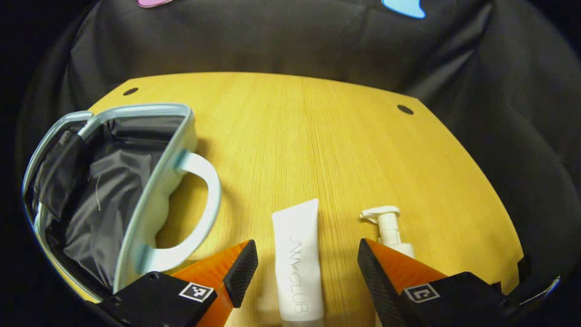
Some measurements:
The vector from pixel (430, 226) to the white pump bottle located at (388, 230) has a length of 99 millimeters.
The white tube located at (299, 267) has a depth from the camera of 159 millimeters.
The camera sees the suitcase located at (153, 203) at a depth of 155 millimeters.
The distance of the wooden table located at (311, 140) from the suitcase located at (153, 203) is about 262 millimeters.
The distance between the camera and the wooden table located at (311, 140) comes out to 335 millimeters.
